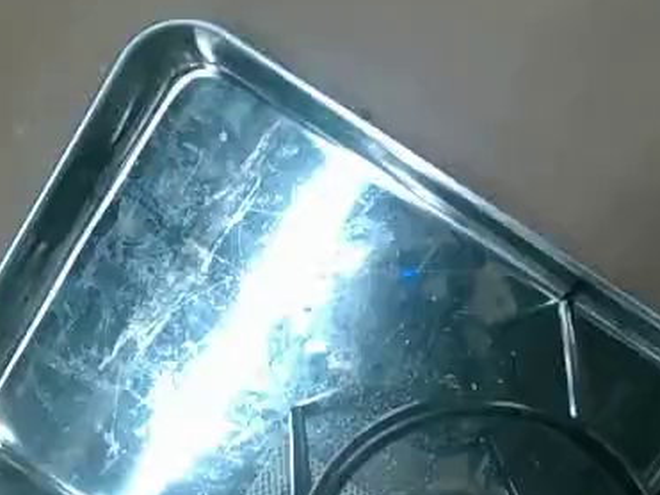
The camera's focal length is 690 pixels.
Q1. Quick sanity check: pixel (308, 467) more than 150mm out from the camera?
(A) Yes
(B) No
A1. A

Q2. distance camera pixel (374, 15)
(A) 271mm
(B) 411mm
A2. A

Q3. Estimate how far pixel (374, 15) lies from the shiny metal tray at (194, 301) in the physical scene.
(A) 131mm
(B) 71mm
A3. A

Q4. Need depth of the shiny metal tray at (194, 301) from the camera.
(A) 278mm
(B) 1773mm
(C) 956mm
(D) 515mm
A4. A

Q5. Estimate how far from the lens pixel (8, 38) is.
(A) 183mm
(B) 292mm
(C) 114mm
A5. B

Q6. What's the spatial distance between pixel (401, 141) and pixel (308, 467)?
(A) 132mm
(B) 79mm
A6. A

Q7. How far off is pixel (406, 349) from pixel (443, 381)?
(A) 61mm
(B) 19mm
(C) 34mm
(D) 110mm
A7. B

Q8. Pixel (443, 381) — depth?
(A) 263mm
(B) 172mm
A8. A

